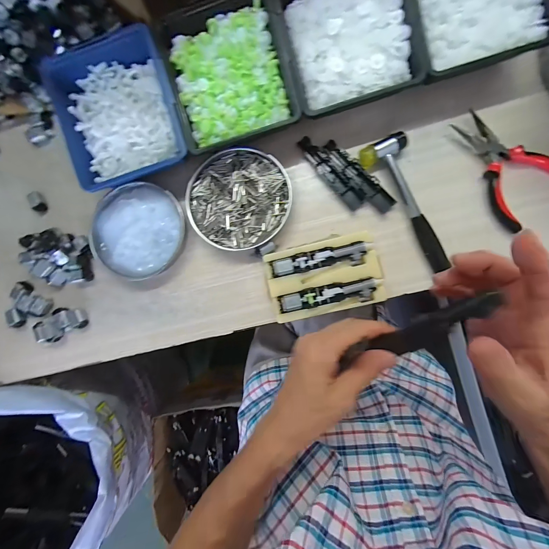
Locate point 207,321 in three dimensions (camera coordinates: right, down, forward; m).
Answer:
(-0.091, 0.064, 0.361)

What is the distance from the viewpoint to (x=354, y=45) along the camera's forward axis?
0.312m

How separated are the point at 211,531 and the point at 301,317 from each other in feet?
0.719

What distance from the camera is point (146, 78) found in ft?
1.135

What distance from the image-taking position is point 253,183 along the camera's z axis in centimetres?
35.0

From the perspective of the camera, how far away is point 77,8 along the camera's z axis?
0.372 metres

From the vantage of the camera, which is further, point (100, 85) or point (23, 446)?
point (23, 446)

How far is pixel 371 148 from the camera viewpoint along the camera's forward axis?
0.337 meters

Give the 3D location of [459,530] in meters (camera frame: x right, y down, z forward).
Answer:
(0.141, 0.194, 0.202)

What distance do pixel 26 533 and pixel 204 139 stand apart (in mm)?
627

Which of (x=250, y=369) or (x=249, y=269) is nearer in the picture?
(x=249, y=269)

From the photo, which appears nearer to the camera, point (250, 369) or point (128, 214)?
point (128, 214)

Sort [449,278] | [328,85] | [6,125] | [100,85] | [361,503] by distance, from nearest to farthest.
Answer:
[449,278] → [361,503] → [328,85] → [100,85] → [6,125]

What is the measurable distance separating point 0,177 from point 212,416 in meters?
0.645

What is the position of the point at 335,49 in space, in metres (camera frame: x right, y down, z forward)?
(0.072, -0.267, 0.316)

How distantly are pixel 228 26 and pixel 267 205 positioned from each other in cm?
21.5

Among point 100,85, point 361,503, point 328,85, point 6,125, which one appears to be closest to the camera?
point 361,503

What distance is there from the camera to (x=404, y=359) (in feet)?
1.279

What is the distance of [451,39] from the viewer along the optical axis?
1.014 feet

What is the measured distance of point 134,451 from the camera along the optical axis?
49.9 cm

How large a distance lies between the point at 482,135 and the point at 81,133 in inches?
20.31

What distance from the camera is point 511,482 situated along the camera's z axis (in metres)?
0.380

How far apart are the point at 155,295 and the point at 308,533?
307 mm
